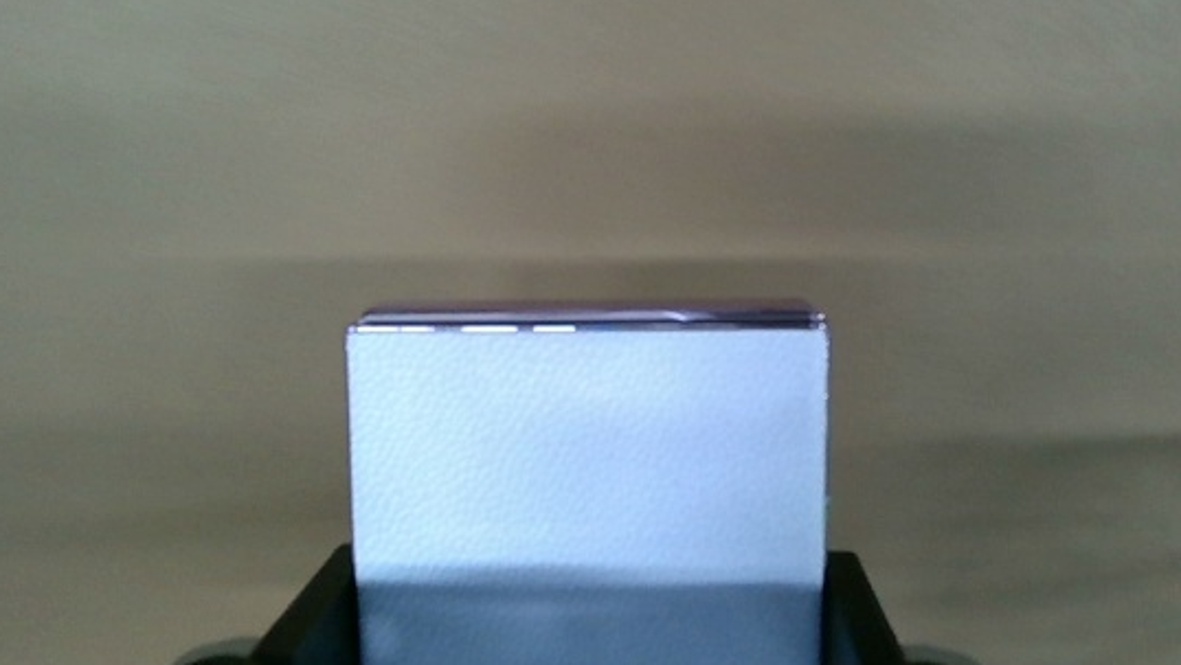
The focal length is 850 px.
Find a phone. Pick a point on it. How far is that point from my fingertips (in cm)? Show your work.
Where the fingertips would meet: at (606, 580), depth ≈ 16.4 cm
Phone: at (591, 486), depth ≈ 12.9 cm
Ahead = object depth - fingertip depth = 12.9 - 16.4 = -3.5 cm
Right of the fingertips ≈ 0.0 cm
Down from the fingertips ≈ -2.7 cm
Total distance = √(ahead² + right² + down²) = √((-3.5)² + 0.0² + (-2.7)²) = 4.4 cm
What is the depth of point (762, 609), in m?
0.131
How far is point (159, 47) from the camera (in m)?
0.192
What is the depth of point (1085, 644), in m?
0.253
